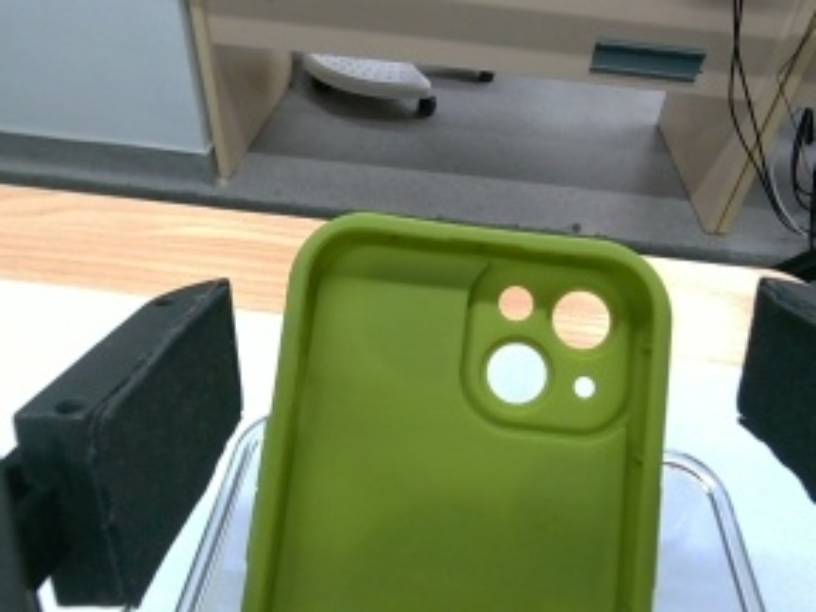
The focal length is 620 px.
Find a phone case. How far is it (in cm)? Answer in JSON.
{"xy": [457, 494], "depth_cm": 12.3}
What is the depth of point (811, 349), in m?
0.086
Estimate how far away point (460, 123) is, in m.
1.801
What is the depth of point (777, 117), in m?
1.253
